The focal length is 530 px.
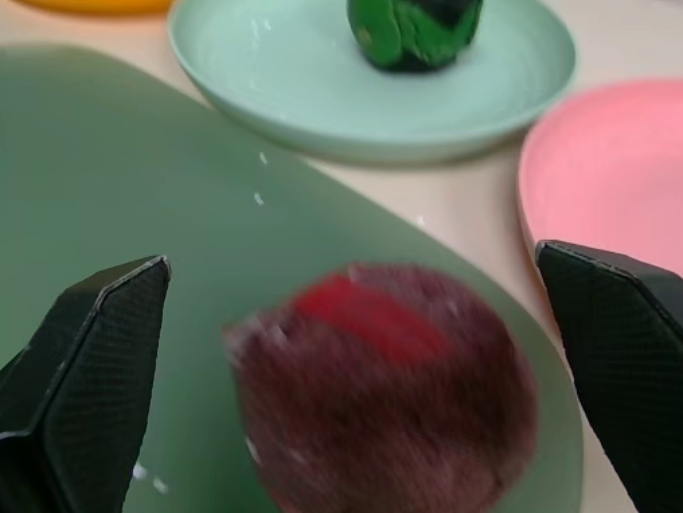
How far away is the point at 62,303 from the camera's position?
0.233 ft

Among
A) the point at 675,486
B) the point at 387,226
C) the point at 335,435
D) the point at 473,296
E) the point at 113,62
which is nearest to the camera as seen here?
the point at 675,486

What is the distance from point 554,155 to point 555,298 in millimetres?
142

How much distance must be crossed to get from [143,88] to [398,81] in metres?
0.12

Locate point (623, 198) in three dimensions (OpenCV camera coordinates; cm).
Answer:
(11.0, -2.3, 21.5)

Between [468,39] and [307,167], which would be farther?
[468,39]

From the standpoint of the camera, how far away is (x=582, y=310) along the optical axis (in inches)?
3.54

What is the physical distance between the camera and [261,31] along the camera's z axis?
0.29m

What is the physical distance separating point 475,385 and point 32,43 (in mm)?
287

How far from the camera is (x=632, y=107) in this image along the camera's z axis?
0.25 meters

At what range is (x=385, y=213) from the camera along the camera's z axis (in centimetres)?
20.2

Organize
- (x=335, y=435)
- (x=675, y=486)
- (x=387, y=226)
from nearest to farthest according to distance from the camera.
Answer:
(x=675, y=486) < (x=335, y=435) < (x=387, y=226)

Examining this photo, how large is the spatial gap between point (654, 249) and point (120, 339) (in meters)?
0.19

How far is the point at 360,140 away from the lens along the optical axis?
0.21 meters

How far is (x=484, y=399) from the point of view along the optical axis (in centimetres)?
10.2

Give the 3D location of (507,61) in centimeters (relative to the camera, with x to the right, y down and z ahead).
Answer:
(8.3, -9.8, 26.9)

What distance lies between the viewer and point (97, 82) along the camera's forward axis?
0.796 feet

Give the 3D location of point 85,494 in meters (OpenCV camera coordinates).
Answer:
(-0.031, 0.029, 0.062)

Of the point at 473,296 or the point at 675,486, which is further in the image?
the point at 473,296

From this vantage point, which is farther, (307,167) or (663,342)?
(307,167)

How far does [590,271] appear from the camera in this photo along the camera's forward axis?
3.43 inches

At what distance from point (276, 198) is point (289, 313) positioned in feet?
0.33

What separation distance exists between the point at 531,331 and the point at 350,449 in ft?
0.32
